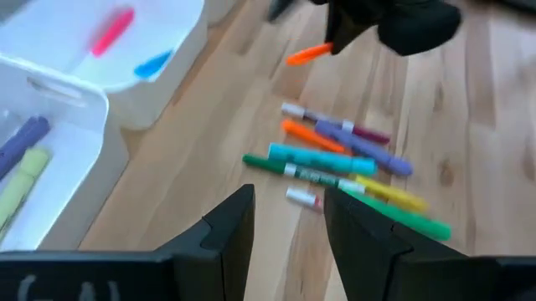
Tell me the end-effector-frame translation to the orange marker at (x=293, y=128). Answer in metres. right 0.017, then down 0.026, then forward 0.215
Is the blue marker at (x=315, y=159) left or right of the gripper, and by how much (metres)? right 0.039
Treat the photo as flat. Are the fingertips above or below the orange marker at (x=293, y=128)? below
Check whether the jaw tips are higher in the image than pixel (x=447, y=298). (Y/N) Y
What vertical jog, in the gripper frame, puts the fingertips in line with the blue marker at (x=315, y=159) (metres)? down 0.053
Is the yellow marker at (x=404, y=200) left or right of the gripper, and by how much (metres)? right 0.135
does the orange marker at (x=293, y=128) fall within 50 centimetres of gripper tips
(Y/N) Y
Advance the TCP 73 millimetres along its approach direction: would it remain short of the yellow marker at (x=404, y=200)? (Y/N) Y
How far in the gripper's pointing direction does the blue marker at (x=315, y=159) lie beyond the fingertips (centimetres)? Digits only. 18.1
